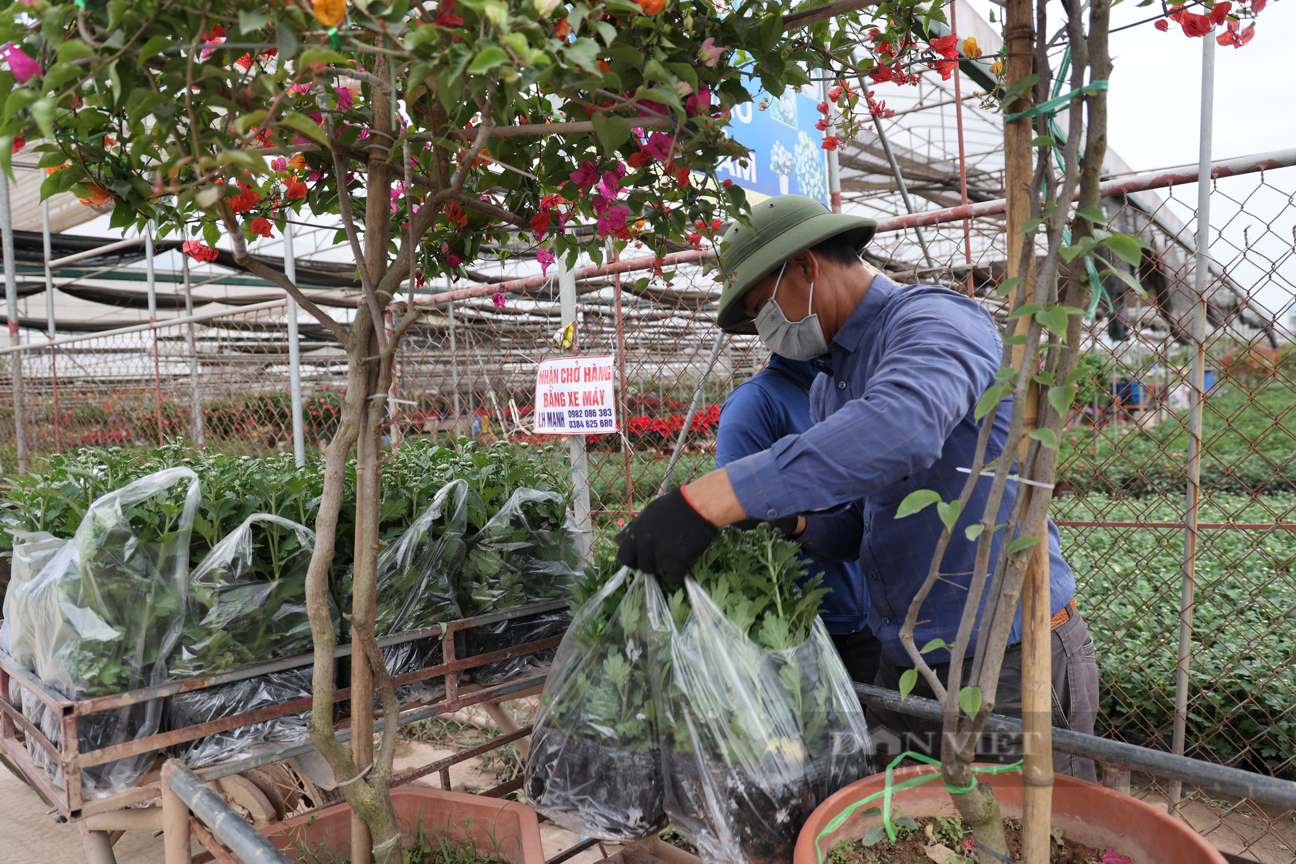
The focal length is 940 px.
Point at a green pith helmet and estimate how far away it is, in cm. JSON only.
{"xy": [776, 247], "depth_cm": 169.1}
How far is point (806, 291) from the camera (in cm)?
173.3
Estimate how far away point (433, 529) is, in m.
1.809
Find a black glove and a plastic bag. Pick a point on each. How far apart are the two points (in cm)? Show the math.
Black glove: at (665, 538), depth: about 132.3 cm
Plastic bag: at (114, 611), depth: about 147.1 cm
Offset in the image plane: about 87.1 cm
Depth offset = 147.1 - 132.3 = 14.8 cm
Straight-line distance = sqrt(offset in the image plane^2 + depth offset^2) = sqrt(87.1^2 + 14.8^2) = 88.3 cm
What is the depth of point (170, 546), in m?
1.522
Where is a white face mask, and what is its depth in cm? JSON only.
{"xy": [790, 331], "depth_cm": 175.7}
